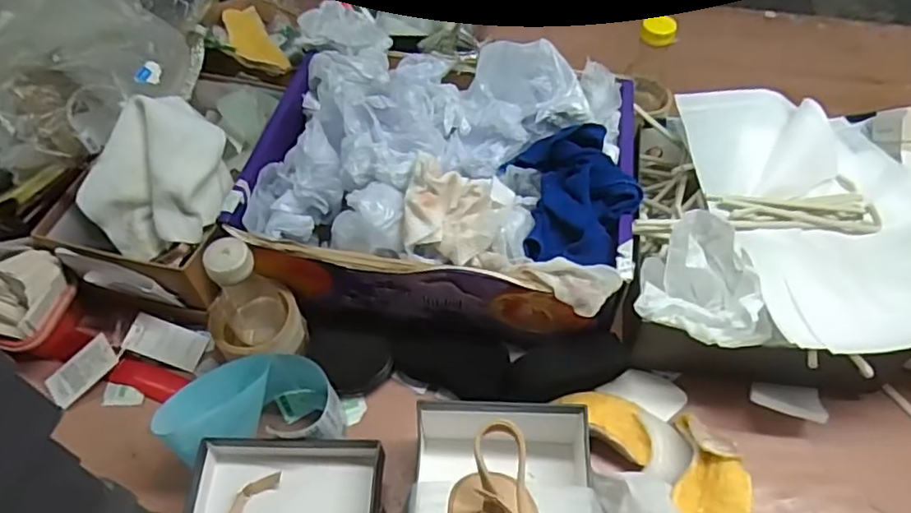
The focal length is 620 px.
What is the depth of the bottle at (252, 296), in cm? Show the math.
Opposite edges: (233, 237), (233, 359)
True size ≈ 12.0 cm
Size in pixels = 359 - 237 = 122 px
Distance from the camera = focal length * true size / size in pixels = 620 * 12.0 / 122 = 61.0 cm
